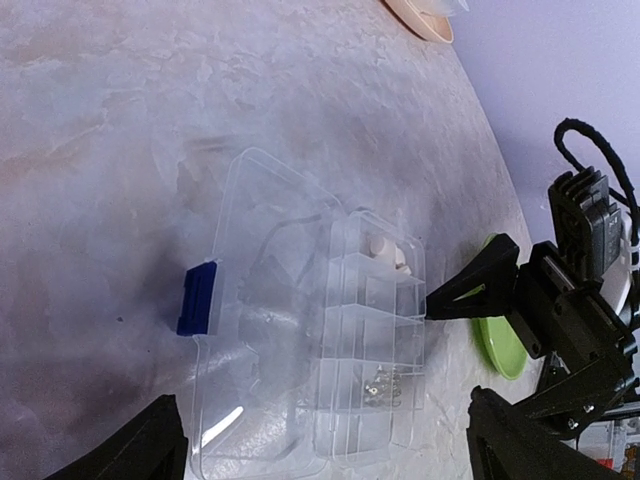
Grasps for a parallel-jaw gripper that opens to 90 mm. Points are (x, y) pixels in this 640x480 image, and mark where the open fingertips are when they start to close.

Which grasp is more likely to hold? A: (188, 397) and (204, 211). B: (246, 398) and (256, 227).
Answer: A

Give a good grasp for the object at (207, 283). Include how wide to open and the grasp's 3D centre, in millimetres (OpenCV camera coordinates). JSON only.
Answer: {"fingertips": [[158, 293], [223, 306]], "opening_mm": 27, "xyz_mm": [-47, 22, 122]}

